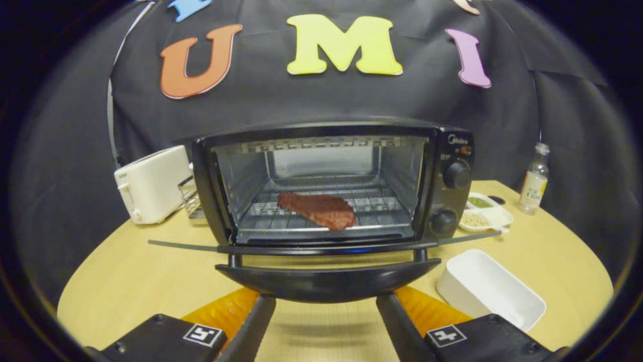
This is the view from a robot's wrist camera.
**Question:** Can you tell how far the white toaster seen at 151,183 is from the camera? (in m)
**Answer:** Somewhere near 0.359 m.

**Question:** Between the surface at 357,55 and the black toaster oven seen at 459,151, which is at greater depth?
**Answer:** It would be the surface at 357,55.

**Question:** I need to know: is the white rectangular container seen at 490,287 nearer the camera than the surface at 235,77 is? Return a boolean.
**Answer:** True

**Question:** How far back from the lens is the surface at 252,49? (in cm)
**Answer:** The depth is 50.1 cm.

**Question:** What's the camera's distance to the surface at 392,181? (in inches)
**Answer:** Estimated at 14.2 in.

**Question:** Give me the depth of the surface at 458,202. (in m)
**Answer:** Around 0.231 m.

